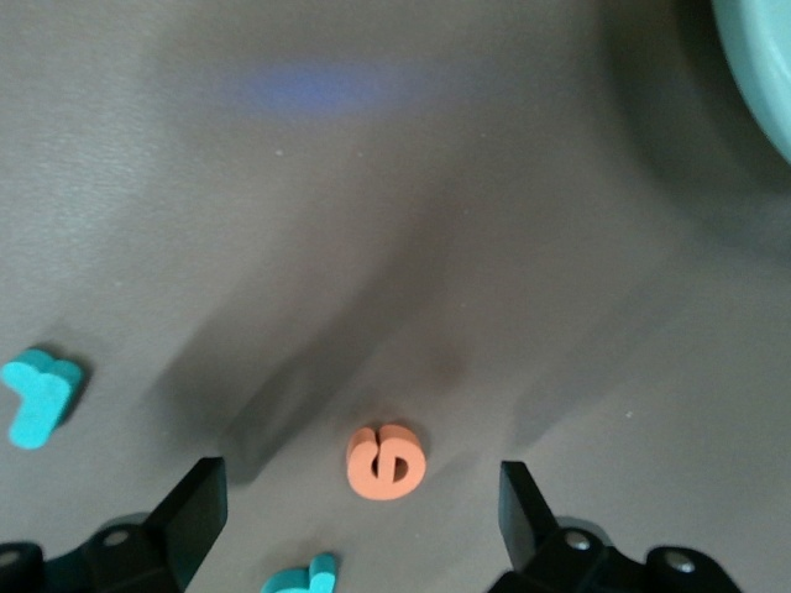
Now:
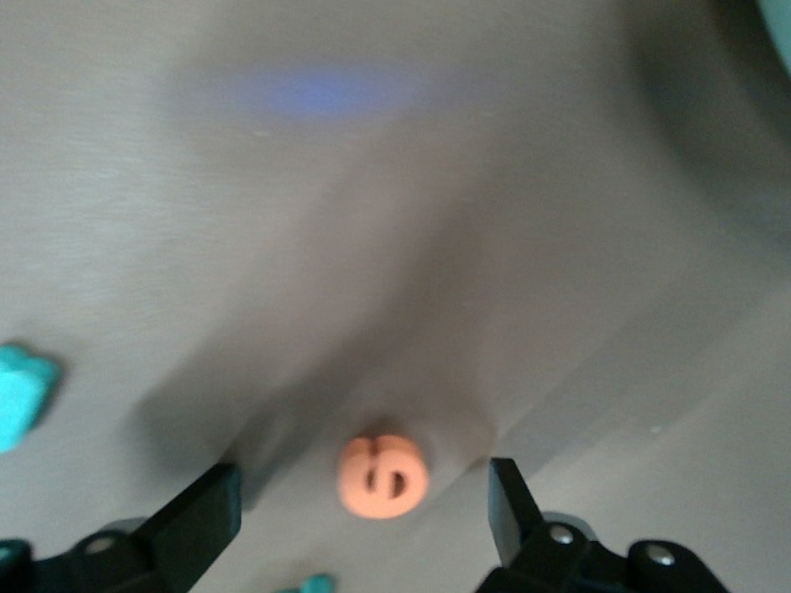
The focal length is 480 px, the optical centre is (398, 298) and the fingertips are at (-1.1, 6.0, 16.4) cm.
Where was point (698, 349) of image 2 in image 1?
[667, 342]
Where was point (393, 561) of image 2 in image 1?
[395, 538]
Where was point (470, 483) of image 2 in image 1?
[464, 465]
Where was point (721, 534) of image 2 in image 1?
[684, 505]
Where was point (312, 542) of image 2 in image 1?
[318, 522]
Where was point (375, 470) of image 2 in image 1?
[379, 457]
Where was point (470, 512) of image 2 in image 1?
[466, 491]
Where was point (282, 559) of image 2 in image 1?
[290, 538]
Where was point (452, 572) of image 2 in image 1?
[450, 546]
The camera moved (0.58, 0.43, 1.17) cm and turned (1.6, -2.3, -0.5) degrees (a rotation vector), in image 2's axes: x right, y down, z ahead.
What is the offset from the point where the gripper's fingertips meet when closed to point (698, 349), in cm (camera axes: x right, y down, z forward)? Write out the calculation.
Same point in image 1: (667, 342)
Lens distortion: small
Without the rotation = (667, 342) rotated by (-1.6, 2.3, 0.5) degrees = (693, 359)
Shift in y = 359 - 349 = 10 px
Pixels from centre = 359 - 298 = 61 px
Depth = (focal length · move down - pixels from centre · move ahead) / shift = (480 · 0.43 - 61 · 1.17) / 10 = (206.4 - 71.37) / 10 = 135.03 / 10 = 13.5 cm
Right of the camera = (x - centre x) · depth / focal length = (698 - 398) · 13.5 / 480 = 8.4 cm
Down from the camera = (y - centre y) · depth / focal length = (349 - 298) · 13.5 / 480 = 1.4 cm
Offset = (right, down, depth) - fingertips = (8.4, 1.4, 13.5) - (-1.1, 6.0, 16.4) = (9.5, -4.6, -2.9) cm
Between the fingers? no
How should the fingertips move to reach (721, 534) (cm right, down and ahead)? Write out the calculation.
Same point in image 1: (684, 505)
Lens distortion: small
Without the rotation = (684, 505) rotated by (-1.6, 2.3, 0.5) degrees = (713, 529)
Shift in x = 713 - 721 = -8 px, too small to triangulate
Depth by eye ≈ 17.1 cm
Right of the camera = (x - centre x) · depth / focal length = (721 - 398) · 17.1 / 480 = 11.5 cm
Down from the camera = (y - centre y) · depth / focal length = (534 - 298) · 17.1 / 480 = 8.4 cm
Offset = (right, down, depth) - fingertips = (11.5, 8.4, 17.1) - (-1.1, 6.0, 16.4) = (12.6, 2.4, 0.7) cm
Between the fingers? no
